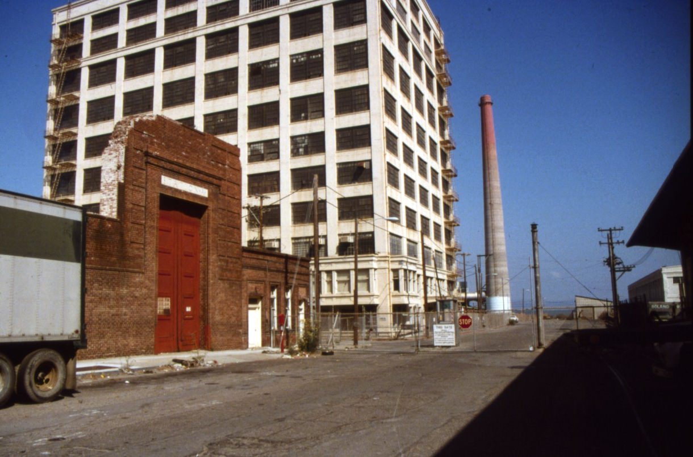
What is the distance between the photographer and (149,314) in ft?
75.5

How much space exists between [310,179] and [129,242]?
32751 mm

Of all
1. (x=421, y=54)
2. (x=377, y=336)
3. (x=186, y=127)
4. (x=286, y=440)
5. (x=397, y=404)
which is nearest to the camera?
(x=286, y=440)

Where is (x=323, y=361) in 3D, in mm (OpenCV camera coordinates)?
(-927, 5345, 23688)

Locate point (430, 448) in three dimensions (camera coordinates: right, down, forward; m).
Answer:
(1.05, 2.74, 7.33)

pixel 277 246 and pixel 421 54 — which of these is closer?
pixel 277 246

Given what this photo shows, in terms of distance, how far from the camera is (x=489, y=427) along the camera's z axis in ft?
28.5

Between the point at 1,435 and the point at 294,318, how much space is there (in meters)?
25.4

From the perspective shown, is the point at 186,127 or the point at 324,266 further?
the point at 324,266

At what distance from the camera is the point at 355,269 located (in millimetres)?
39094

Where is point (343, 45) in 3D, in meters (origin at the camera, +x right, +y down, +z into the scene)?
(-0.29, -17.00, 54.72)

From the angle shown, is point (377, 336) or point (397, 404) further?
point (377, 336)

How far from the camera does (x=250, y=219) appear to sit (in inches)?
2176

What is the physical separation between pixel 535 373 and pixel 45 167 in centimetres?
6132

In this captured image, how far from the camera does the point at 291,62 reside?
5647 cm

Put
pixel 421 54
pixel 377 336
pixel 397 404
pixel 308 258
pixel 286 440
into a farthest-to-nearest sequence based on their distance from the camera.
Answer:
pixel 421 54 → pixel 377 336 → pixel 308 258 → pixel 397 404 → pixel 286 440

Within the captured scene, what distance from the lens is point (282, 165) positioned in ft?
181

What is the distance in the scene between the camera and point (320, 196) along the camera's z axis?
176 ft

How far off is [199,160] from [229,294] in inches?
251

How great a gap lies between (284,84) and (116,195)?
36061 millimetres

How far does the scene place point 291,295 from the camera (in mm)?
33750

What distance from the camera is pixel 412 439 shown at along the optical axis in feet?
25.7

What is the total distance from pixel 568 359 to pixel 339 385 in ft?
34.4
